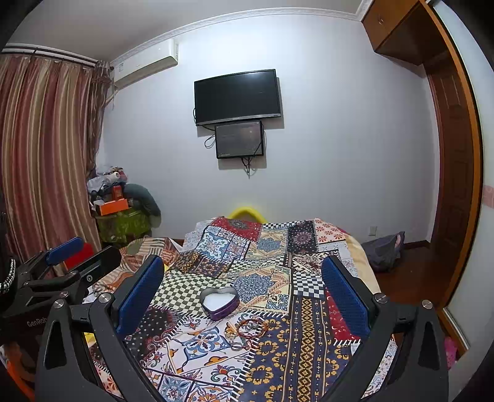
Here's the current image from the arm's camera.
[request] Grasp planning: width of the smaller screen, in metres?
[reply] 0.39 m
